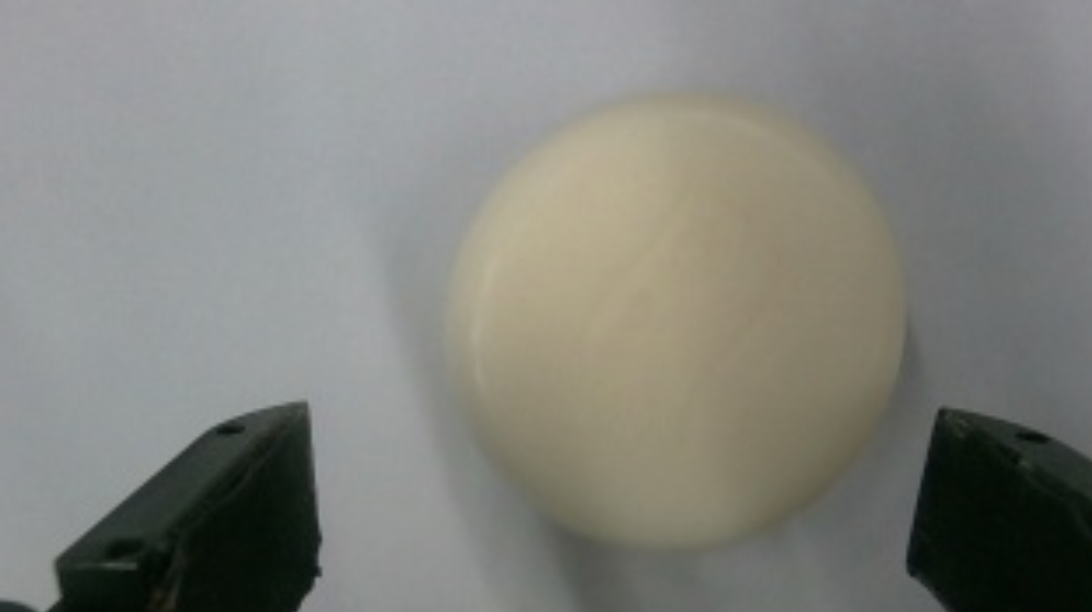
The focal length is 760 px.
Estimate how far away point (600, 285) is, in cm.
10.3
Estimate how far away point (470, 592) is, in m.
0.149
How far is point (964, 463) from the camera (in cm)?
8.7
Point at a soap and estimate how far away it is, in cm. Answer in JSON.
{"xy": [673, 316], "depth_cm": 10.3}
